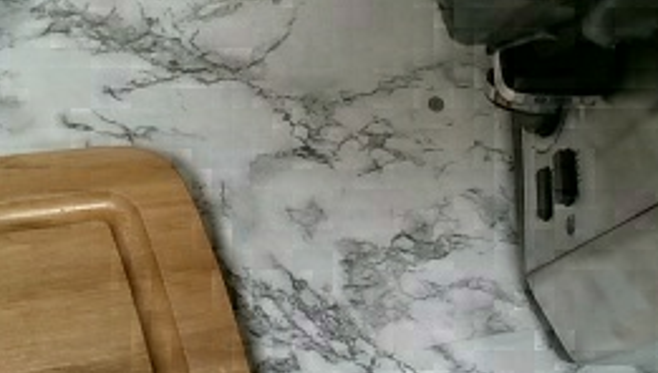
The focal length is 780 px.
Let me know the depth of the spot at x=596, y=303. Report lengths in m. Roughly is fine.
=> About 0.20m from the camera.
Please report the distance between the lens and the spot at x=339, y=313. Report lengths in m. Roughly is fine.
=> About 0.26m from the camera.
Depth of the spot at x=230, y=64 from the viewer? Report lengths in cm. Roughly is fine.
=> Depth: 28cm.
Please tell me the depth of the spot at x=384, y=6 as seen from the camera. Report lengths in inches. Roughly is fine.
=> It's about 12in away.
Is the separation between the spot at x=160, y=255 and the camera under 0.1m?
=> nope
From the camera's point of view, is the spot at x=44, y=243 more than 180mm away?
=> yep
